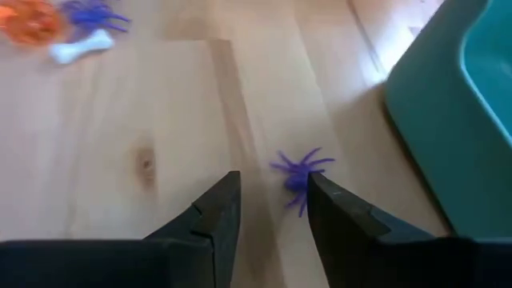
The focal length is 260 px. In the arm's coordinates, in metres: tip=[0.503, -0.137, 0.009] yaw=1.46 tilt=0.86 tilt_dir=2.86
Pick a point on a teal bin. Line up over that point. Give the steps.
Teal bin: pixel (448, 119)
Going straight down, the gripper lands at: (274, 191)
Gap right in the image ~ 0.064 m
Gap up in the image ~ 0.023 m
Image right, in the arm's axes = (cos(yaw), sin(yaw)) = (cos(1.46), sin(1.46)) = (0.111, 0.994)
Image up, in the arm's axes = (-sin(yaw), cos(yaw)) = (-0.994, 0.111)
Move = gap right * image right + gap up * image up = 0.064 * (0.111, 0.994) + 0.023 * (-0.994, 0.111) = (-0.016, 0.066) m
Target = tip + move = (0.503, -0.137) + (-0.016, 0.066) = (0.487, -0.071) m
Length of the move = sqrt((-0.016)**2 + 0.066**2) = 0.068 m
Lined up to begin with (within 0.02 m)? 0.068 >= 0.02, so no
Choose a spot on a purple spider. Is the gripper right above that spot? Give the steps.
Purple spider: pixel (299, 178)
Going straight down, the gripper lands at: (274, 191)
Gap right in the image ~ 0.011 m
Gap up in the image ~ 0.006 m
Image right, in the arm's axes = (cos(yaw), sin(yaw)) = (cos(1.46), sin(1.46)) = (0.111, 0.994)
Image up, in the arm's axes = (-sin(yaw), cos(yaw)) = (-0.994, 0.111)
Move = gap right * image right + gap up * image up = 0.011 * (0.111, 0.994) + 0.006 * (-0.994, 0.111) = (-0.005, 0.012) m
Target = tip + move = (0.503, -0.137) + (-0.005, 0.012) = (0.498, -0.125) m
Length of the move = sqrt((-0.005)**2 + 0.012**2) = 0.013 m
Lined up (within 0.02 m)? 0.013 < 0.02, so yes
